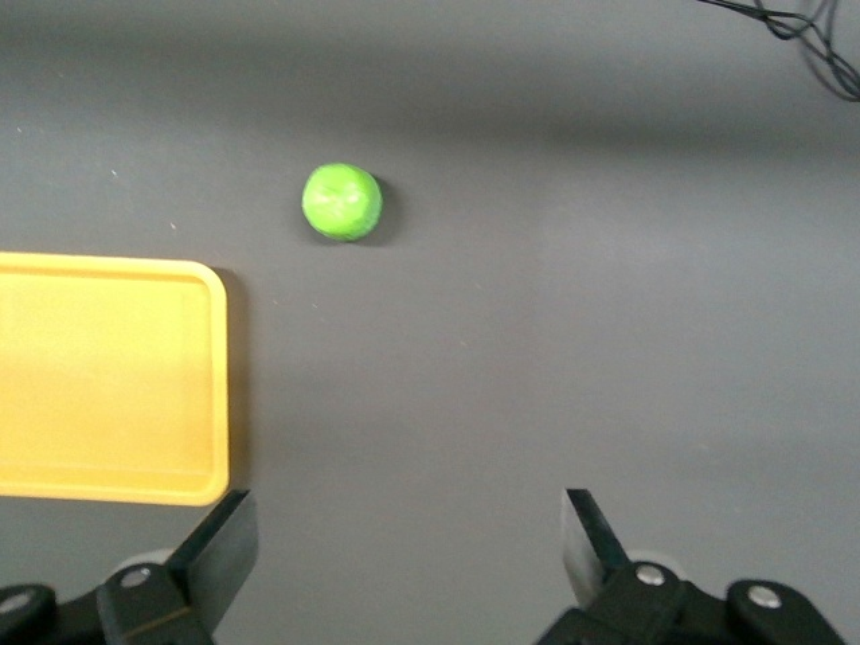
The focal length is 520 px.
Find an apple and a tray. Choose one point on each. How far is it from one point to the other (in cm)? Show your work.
Apple: at (343, 202), depth ≈ 48.1 cm
Tray: at (202, 484), depth ≈ 56.9 cm
Difference across the image ≈ 33.6 cm
Depth difference = 56.9 − 48.1 = 8.8 cm
Straight-line distance = √(difference across the image² + depth difference²) = √(33.6² + 8.8²) = 34.7 cm
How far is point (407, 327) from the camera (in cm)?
56.4
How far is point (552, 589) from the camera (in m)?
0.60
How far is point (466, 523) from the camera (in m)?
0.59
